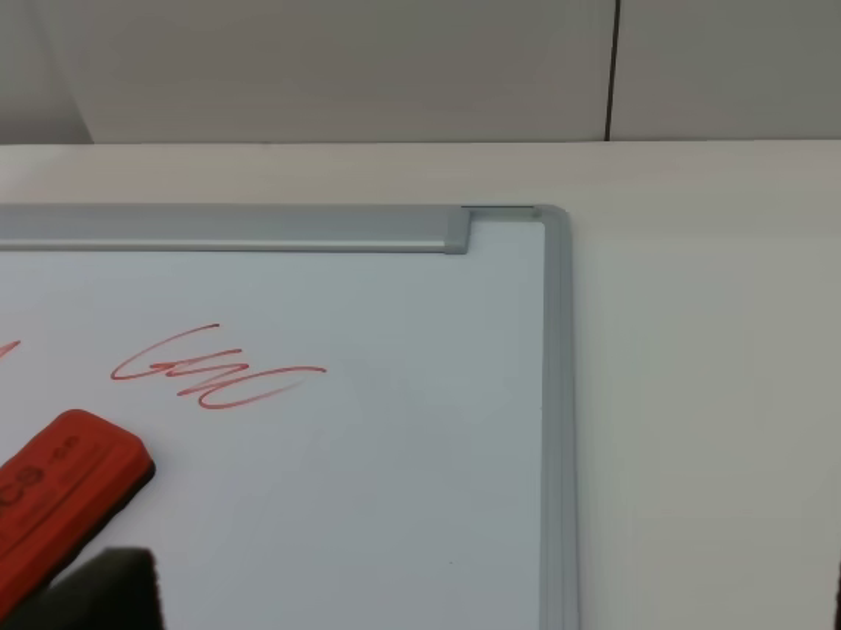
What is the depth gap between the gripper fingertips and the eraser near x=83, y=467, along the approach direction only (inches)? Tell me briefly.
Looks like 11.1 inches.
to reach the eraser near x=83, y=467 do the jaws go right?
no
